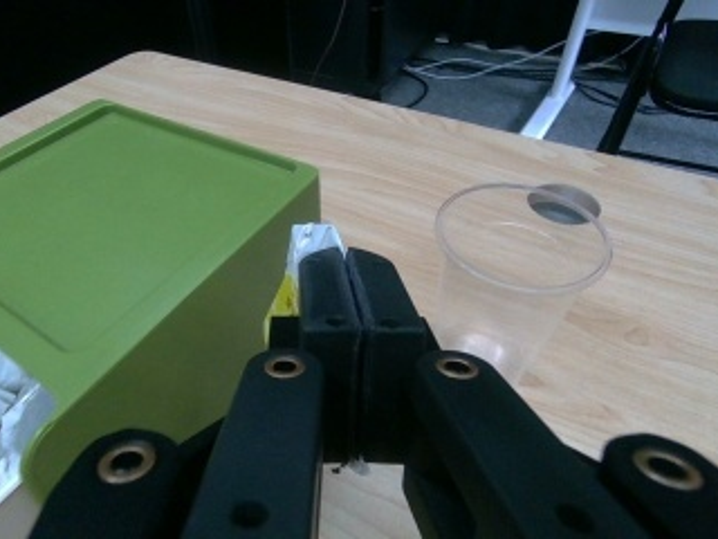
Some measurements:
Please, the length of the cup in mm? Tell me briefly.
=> That's around 88 millimeters.
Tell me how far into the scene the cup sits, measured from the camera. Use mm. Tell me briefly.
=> That's 238 millimeters.
